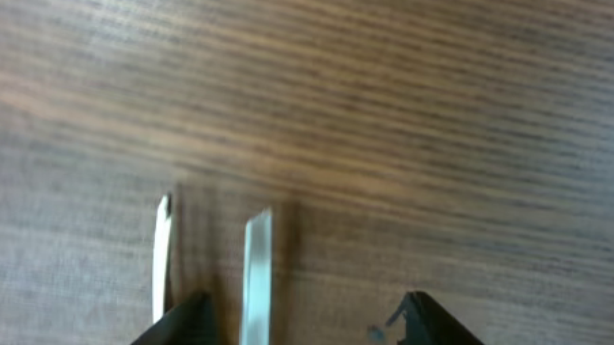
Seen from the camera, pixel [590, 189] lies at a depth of 11.3 cm.
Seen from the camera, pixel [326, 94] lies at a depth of 10.6 cm.
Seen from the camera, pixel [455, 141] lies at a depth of 11.0 cm.
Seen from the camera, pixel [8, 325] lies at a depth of 12.5 cm.
